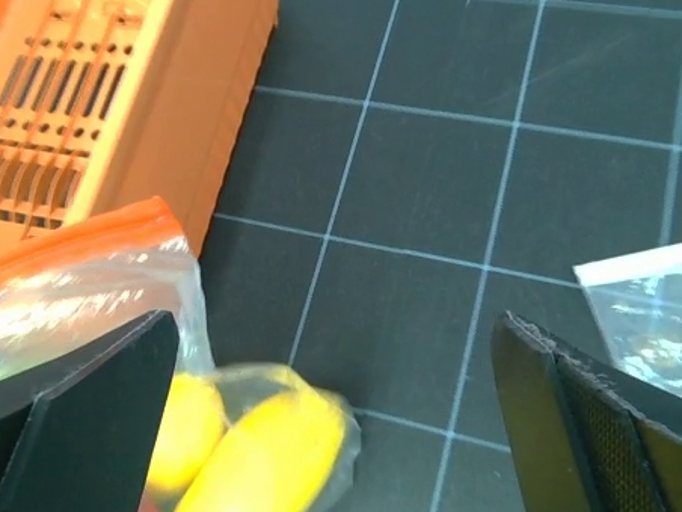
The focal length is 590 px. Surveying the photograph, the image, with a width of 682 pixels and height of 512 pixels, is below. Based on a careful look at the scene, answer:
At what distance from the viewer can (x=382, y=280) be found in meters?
0.39

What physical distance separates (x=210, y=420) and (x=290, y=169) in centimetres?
18.8

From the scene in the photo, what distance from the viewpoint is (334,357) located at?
38.2 centimetres

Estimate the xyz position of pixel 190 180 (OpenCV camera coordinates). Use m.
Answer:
(-0.091, -0.046, 0.358)

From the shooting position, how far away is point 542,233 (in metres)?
0.38

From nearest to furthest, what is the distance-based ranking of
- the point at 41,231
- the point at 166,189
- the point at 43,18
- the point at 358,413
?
the point at 166,189, the point at 358,413, the point at 41,231, the point at 43,18

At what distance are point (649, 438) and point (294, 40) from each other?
444mm

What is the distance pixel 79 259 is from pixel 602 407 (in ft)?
0.46

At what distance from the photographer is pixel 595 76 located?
0.41 m

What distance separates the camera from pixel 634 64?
0.41 m

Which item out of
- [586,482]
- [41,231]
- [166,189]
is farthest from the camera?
[41,231]

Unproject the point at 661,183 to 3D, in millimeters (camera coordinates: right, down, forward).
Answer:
(208, -47, 381)

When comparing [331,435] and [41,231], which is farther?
[41,231]

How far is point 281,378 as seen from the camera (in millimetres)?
372

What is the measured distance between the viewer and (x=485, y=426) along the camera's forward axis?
0.35 metres

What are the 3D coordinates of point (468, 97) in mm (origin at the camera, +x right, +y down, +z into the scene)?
(92, -114, 426)

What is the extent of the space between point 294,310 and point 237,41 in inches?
7.10

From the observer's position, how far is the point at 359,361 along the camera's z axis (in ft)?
1.24

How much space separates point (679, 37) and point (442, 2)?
171 millimetres

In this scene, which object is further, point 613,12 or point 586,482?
point 613,12

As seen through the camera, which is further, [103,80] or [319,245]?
[103,80]

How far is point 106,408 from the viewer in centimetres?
10.9

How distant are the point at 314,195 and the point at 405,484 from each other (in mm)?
200
